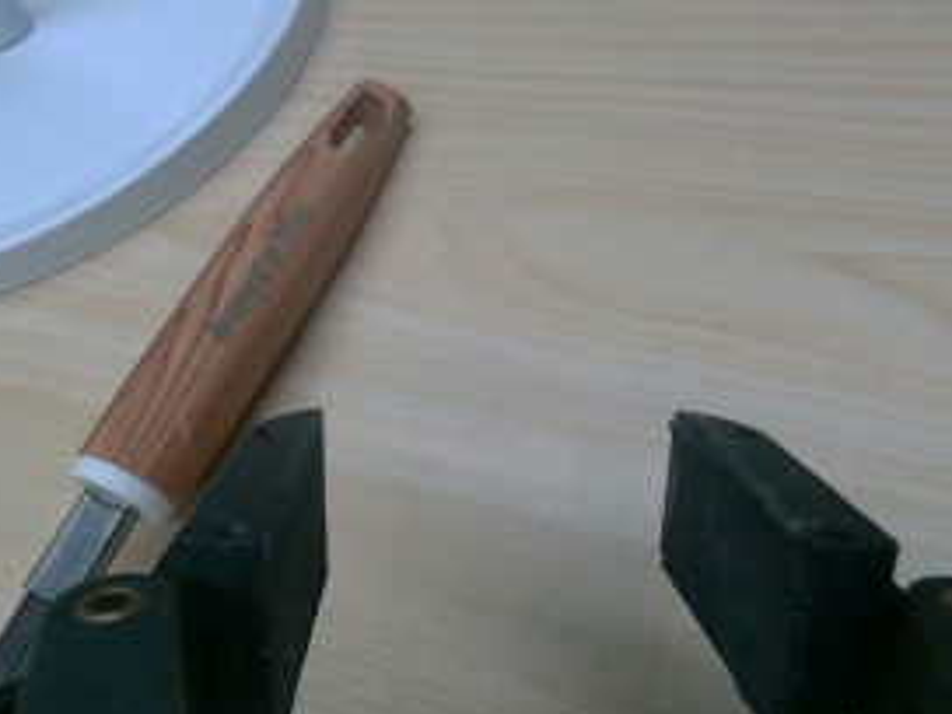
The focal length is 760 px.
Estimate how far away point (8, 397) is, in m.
0.184
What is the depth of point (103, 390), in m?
0.178
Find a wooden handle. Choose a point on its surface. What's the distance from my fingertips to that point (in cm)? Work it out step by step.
Where the fingertips would meet: pixel (492, 463), depth ≈ 11.2 cm
Wooden handle: pixel (169, 421), depth ≈ 14.7 cm
Ahead = object depth - fingertip depth = 14.7 - 11.2 = 3.5 cm
Right of the fingertips ≈ -6.0 cm
Down from the fingertips ≈ -0.6 cm
Straight-line distance = √(ahead² + right² + down²) = √(3.5² + (-6.0)² + (-0.6)²) = 7.0 cm
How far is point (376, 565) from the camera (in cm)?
14.4
